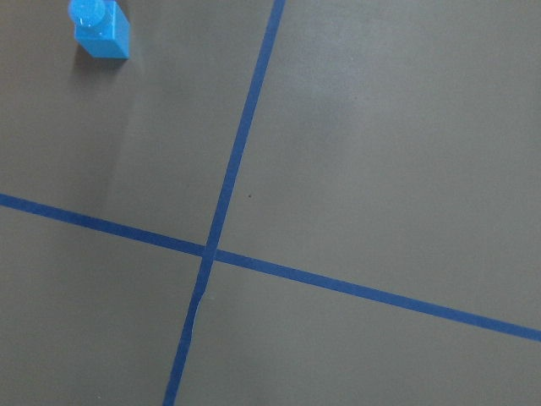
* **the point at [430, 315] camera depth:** 0.354 metres
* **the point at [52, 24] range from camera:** 0.338 metres
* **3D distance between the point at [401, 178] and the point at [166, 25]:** 0.250 metres
